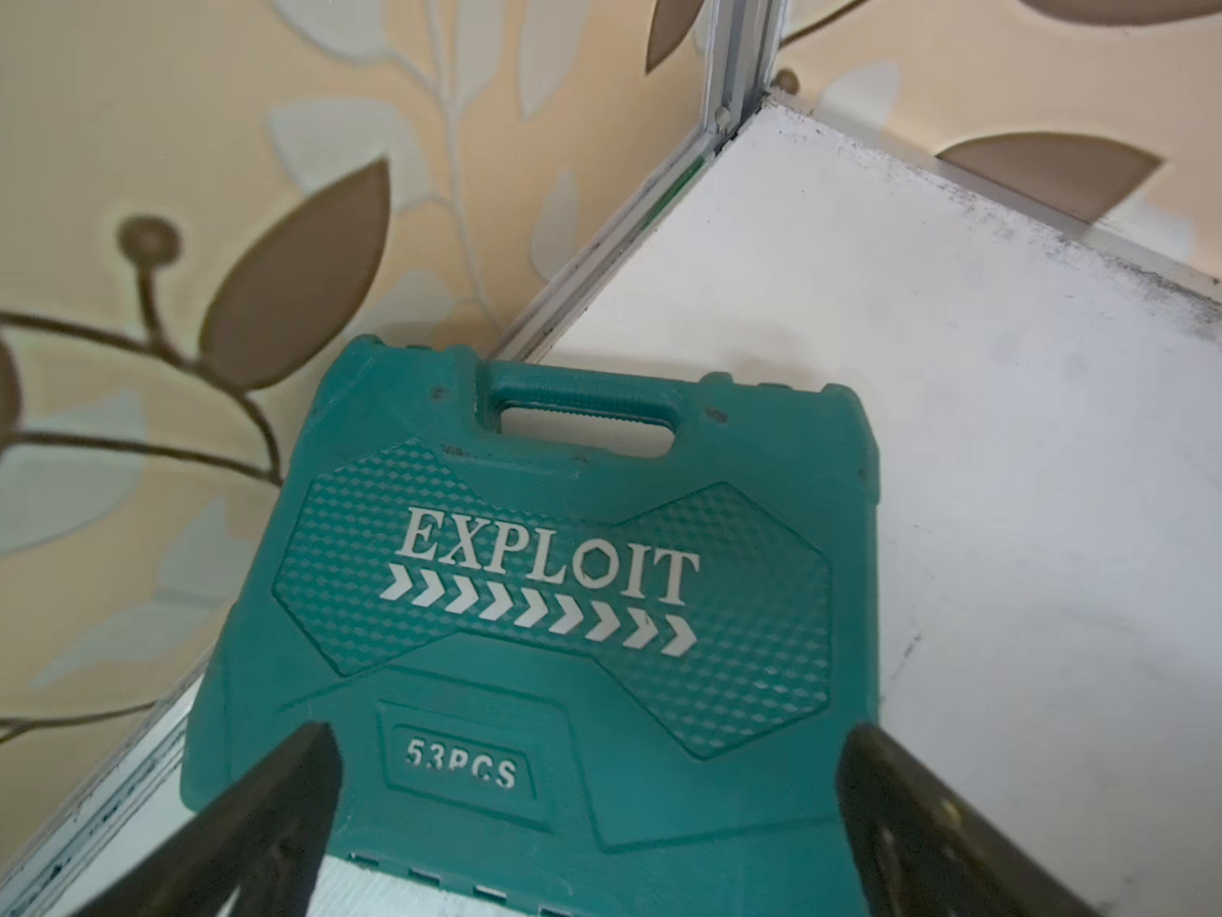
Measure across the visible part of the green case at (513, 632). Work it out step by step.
Actual size: about 23.4 cm
Edges: (236, 604), (876, 670)
Size in the image = sqrt((876 - 236)^2 + (670 - 604)^2) = 643 px
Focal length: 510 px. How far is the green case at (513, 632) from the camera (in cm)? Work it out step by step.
Distance = focal length * actual size / size in the image = 510 * 23.4 / 643 = 18.6 cm
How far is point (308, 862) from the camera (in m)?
0.083
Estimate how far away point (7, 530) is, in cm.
17.9
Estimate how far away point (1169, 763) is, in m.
0.198
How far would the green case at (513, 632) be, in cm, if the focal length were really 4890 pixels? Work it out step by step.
Distance = focal length * actual size / size in the image = 4890 * 23.4 / 643 = 178.0 cm
